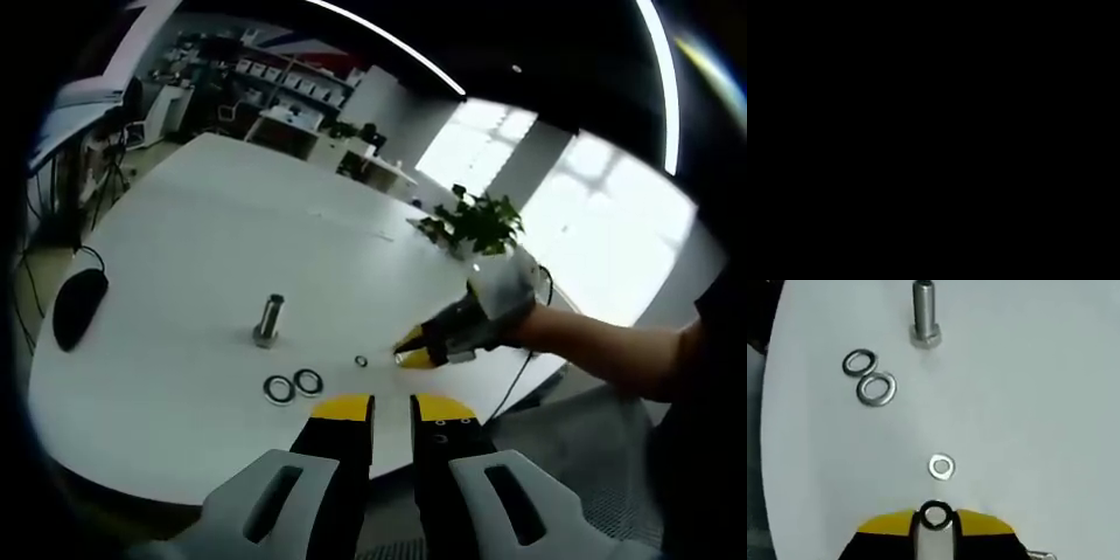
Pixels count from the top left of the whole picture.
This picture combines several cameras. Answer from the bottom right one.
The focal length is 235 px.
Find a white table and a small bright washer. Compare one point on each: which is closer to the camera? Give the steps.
White table: pixel (1090, 397), depth ≈ 20.1 cm
Small bright washer: pixel (941, 465), depth ≈ 17.2 cm
Compare the depths: 17.2 < 20.1
Closer to the camera: small bright washer
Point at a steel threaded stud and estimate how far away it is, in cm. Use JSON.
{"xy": [925, 312], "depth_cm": 20.0}
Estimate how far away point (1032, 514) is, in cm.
15.1
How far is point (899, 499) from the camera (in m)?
0.160
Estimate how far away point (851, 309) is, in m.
0.274
